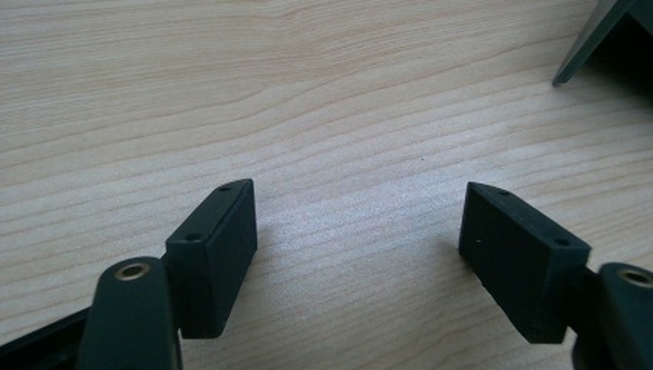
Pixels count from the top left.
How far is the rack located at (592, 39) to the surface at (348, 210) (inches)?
approximately 4 in
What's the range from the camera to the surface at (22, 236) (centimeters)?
approximately 11 cm
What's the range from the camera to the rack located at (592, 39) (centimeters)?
approximately 13 cm
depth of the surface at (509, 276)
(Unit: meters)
approximately 0.07 m
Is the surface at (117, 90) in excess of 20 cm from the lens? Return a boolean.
false
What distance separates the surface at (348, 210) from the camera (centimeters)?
approximately 12 cm
